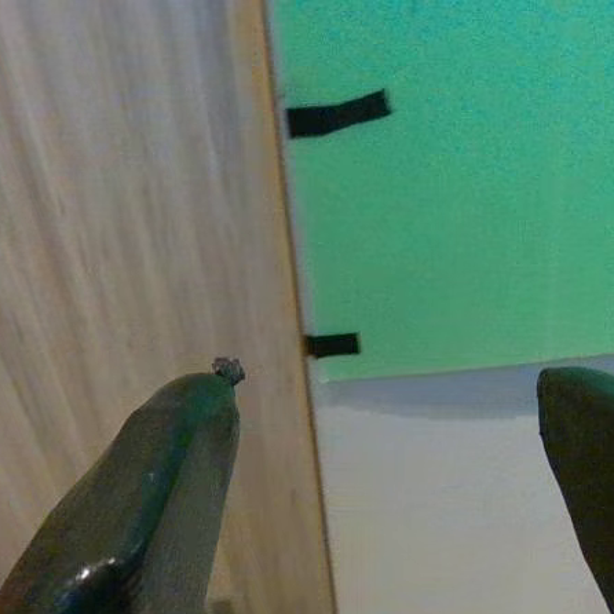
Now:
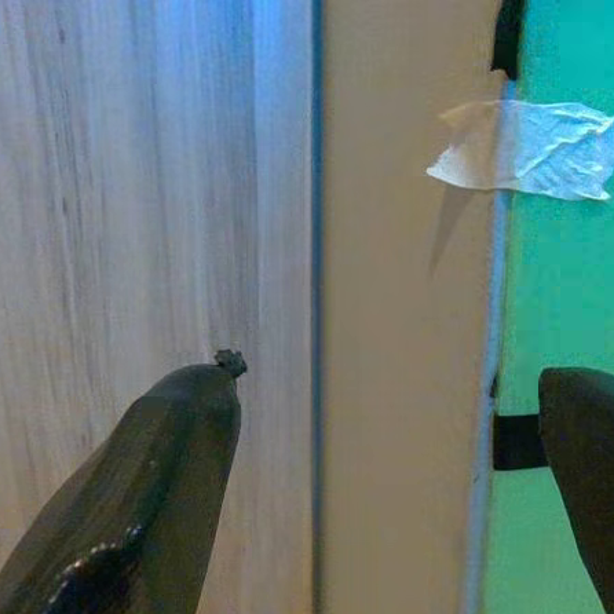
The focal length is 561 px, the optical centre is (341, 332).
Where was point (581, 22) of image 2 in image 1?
out of view
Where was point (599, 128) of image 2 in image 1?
out of view
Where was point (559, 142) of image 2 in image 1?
out of view
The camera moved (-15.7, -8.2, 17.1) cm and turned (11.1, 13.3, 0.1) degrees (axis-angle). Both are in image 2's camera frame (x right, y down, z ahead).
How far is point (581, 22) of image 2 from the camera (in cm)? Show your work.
In image 1: out of view, so can't triangulate
Depth ≈ 14.0 cm
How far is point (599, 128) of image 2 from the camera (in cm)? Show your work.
In image 1: out of view, so can't triangulate
Depth ≈ 15.0 cm
